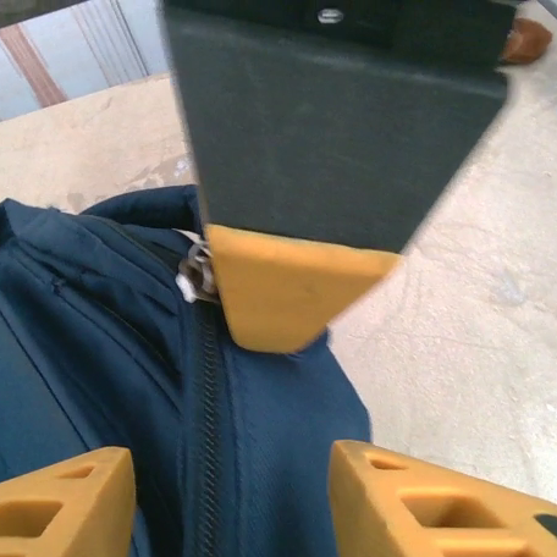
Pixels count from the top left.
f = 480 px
Were the bag located at 42,341 exchanged with an item placed at the very middle of the picture, in which direction, left or right, would the item be carried? left
Scanning sideways across the image, starting from which edge, right or left, would the bag located at 42,341 turn up sooner? left
